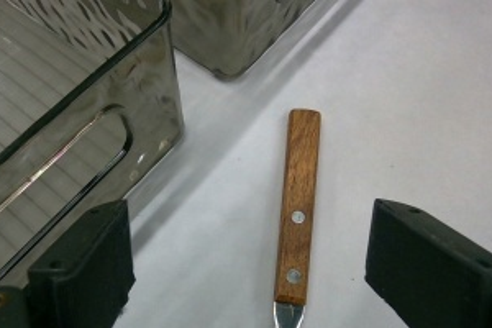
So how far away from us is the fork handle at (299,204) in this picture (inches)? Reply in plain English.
From the viewpoint of this photo, the fork handle at (299,204) is 6.4 inches away.
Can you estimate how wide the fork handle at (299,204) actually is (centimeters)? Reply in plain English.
The fork handle at (299,204) is roughly 1.3 centimeters across.
